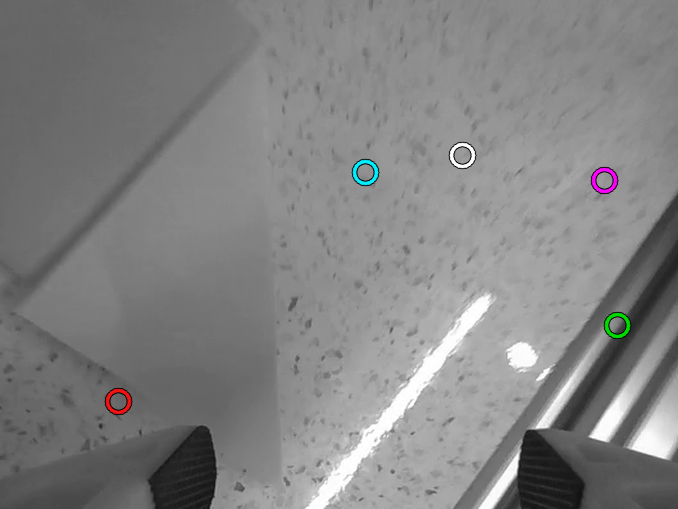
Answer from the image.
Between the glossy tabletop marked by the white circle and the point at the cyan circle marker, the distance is 4.3 cm.
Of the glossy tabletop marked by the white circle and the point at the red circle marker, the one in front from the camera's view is the point at the red circle marker.
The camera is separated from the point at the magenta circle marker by 22.0 cm.
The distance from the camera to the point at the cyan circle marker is 19.3 cm.
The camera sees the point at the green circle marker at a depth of 21.3 cm.
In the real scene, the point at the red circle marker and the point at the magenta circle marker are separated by 21.6 cm, point to point.
